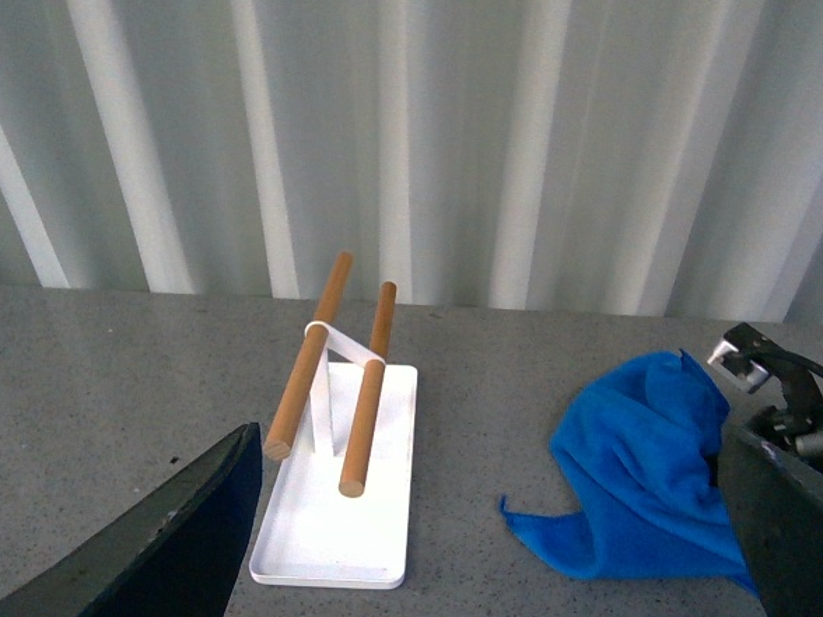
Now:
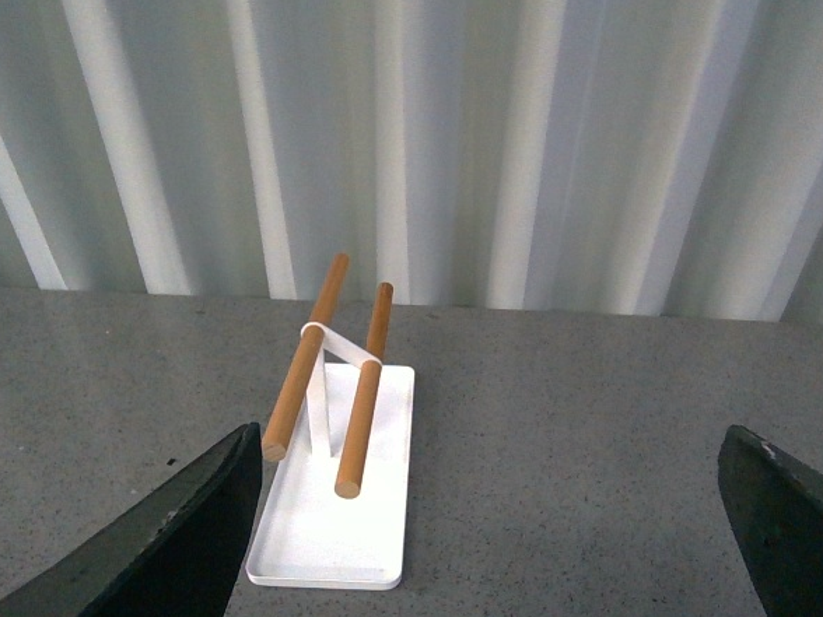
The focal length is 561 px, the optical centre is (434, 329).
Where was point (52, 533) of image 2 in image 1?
[55, 531]
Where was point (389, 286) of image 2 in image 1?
[392, 285]
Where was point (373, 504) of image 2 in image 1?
[376, 503]
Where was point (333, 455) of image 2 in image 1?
[337, 454]
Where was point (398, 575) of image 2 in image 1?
[401, 575]
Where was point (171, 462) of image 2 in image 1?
[174, 460]
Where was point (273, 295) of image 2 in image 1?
[276, 294]
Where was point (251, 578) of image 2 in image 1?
[254, 577]
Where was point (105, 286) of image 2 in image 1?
[108, 284]
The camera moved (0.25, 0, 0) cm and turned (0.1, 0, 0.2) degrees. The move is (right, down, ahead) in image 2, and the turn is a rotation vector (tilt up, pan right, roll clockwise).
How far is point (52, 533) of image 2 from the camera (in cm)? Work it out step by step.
Same point in image 1: (55, 531)
Lens distortion: small
Without the rotation = (55, 531) rotated by (-0.1, 0, -0.2) degrees = (55, 533)
Shift in x = 55 - 52 = 3 px, too small to triangulate
Depth ~ 40.8 cm
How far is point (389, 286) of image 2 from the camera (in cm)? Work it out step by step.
Same point in image 1: (392, 285)
Lens distortion: small
Without the rotation = (392, 285) rotated by (-0.1, 0, -0.2) degrees = (392, 286)
Shift in x = 392 - 389 = 3 px, too small to triangulate
Depth ~ 52.3 cm
